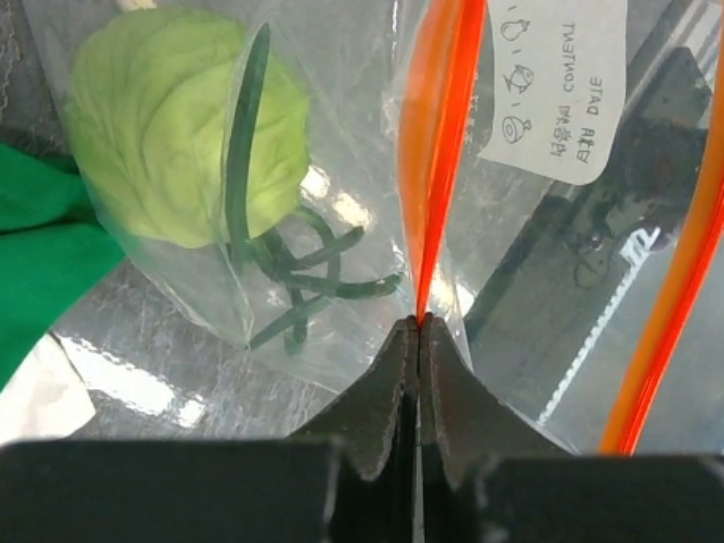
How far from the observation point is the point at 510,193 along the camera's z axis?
442 mm

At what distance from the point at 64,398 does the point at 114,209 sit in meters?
0.103

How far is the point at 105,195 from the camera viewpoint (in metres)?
0.282

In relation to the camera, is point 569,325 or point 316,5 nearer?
point 316,5

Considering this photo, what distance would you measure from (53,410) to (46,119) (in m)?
0.139

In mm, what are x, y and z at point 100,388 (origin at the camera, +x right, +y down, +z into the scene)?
(-133, 60, 335)

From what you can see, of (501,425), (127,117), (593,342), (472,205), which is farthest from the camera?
(593,342)

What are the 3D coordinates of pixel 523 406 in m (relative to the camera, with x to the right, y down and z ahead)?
(0.134, 0.111, 0.507)

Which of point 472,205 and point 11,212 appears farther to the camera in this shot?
point 472,205

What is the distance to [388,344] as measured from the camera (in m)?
0.127

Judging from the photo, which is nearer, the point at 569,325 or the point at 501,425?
the point at 501,425

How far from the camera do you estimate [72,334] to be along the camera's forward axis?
320 mm

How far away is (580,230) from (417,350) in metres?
0.402

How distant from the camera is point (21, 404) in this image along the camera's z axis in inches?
12.15

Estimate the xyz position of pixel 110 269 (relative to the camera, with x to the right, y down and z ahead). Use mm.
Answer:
(-120, -1, 311)

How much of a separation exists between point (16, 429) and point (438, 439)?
0.293 meters

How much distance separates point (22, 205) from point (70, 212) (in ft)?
0.071

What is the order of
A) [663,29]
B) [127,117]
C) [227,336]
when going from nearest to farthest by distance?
1. [127,117]
2. [227,336]
3. [663,29]

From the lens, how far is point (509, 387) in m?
0.492

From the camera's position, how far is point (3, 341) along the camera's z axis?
277 millimetres

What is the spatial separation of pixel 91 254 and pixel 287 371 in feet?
0.448

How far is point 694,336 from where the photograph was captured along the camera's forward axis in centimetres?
61.8

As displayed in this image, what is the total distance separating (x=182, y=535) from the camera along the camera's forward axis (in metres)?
0.032
